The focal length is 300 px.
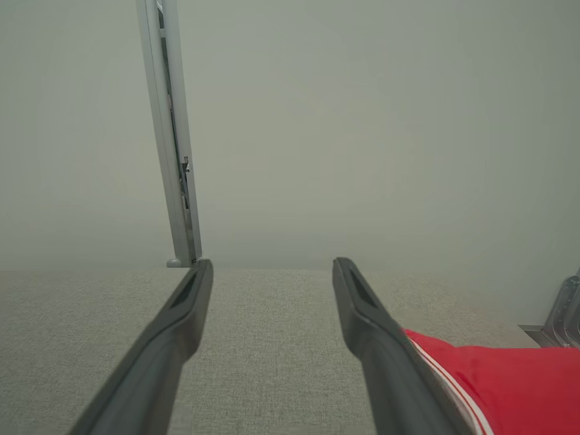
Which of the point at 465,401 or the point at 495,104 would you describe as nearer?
the point at 465,401

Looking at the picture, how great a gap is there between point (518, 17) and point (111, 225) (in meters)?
0.981

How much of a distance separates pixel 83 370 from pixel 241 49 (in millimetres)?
612

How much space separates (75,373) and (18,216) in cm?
70.7

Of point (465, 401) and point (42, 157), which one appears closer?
point (465, 401)

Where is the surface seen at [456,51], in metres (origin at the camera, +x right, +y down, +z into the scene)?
(0.322, -0.322, 0.617)

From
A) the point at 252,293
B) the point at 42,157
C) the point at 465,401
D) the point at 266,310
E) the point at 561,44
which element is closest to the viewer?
the point at 465,401

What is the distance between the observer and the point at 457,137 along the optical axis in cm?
66.9

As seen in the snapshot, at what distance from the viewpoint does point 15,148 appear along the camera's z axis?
0.663 meters

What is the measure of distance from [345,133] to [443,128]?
20.6 cm

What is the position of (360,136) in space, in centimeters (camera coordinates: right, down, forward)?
(15.2, -17.5, 67.3)

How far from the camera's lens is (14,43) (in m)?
0.590

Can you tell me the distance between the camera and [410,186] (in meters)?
0.707

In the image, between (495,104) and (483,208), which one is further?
(483,208)

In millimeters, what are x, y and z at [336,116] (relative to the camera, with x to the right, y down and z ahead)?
(96, -213, 661)

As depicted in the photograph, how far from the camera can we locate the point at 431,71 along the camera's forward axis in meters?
0.629

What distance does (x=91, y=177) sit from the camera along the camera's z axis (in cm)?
69.1

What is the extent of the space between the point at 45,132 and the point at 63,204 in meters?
0.173

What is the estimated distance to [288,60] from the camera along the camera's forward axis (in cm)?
62.6

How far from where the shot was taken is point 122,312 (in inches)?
13.54

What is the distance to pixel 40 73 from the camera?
612mm

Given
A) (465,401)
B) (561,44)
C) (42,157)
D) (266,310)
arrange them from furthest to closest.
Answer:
(42,157)
(561,44)
(266,310)
(465,401)

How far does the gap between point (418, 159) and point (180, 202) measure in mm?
562
